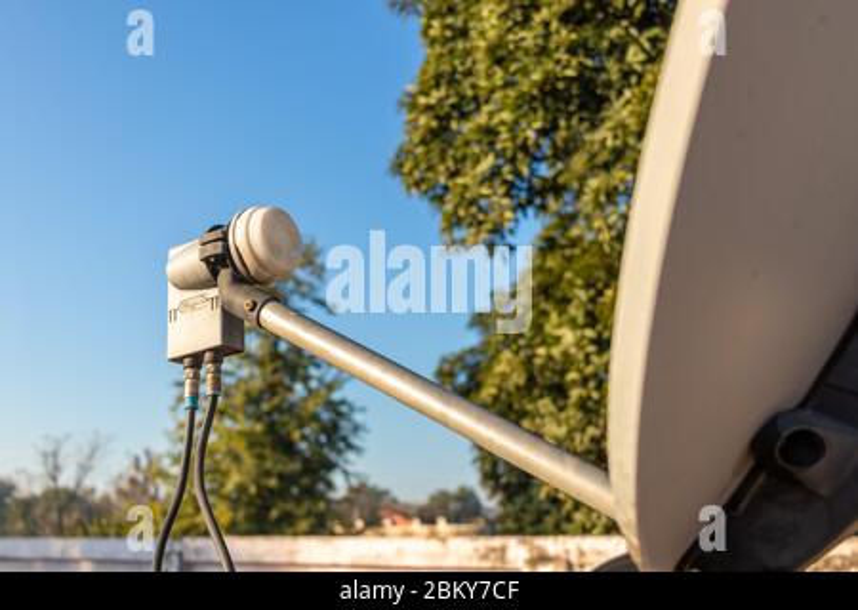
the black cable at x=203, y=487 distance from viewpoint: 1162 mm
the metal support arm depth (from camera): 972 mm
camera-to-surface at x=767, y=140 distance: 770 mm
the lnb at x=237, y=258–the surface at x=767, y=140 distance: 517 mm
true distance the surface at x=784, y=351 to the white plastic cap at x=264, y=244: 464 mm
